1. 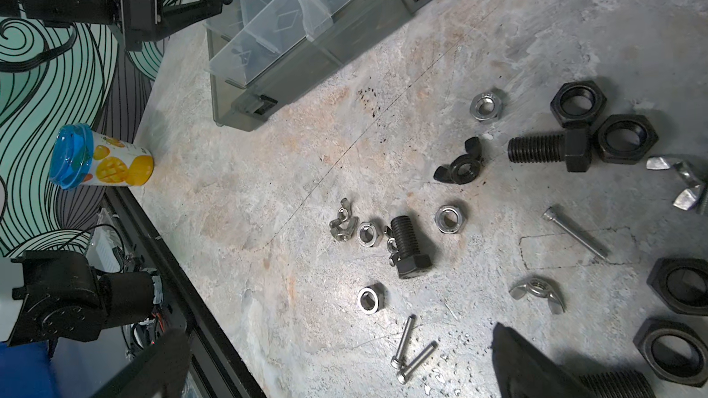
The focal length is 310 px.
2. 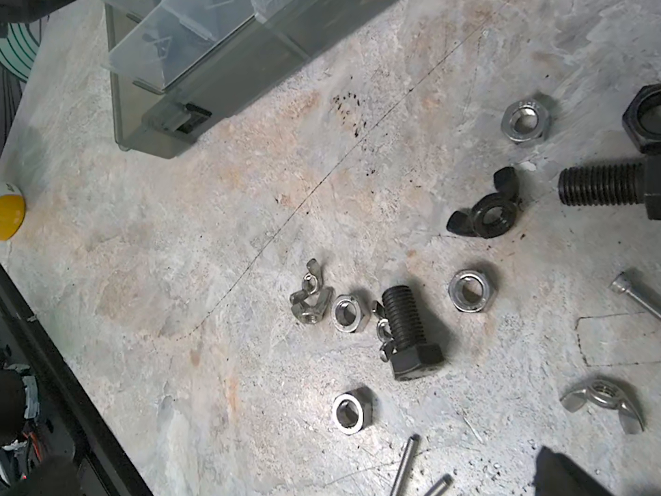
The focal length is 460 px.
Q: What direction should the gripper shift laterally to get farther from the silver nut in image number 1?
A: left
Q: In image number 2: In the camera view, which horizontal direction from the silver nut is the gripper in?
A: left
